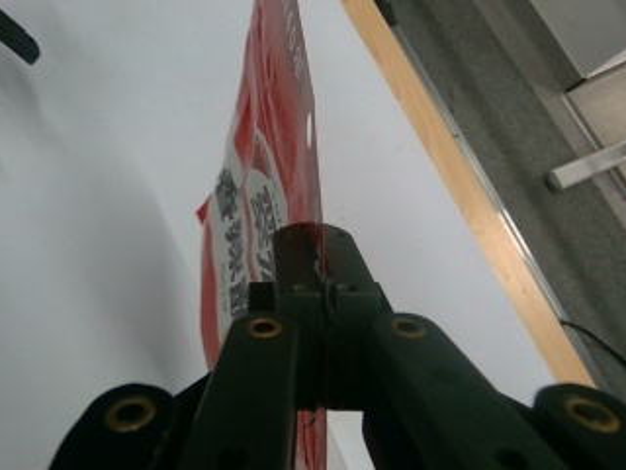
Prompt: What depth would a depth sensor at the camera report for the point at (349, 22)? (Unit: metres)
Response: 0.49 m

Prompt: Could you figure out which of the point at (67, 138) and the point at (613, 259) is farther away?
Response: the point at (613, 259)

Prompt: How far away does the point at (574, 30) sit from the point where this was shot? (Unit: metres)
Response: 1.52 m

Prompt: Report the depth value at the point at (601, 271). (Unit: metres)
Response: 1.41 m

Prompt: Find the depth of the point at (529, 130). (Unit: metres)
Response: 1.48 m

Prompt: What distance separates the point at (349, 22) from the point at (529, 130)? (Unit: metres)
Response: 1.20 m

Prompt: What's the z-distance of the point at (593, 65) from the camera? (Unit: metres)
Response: 1.51 m

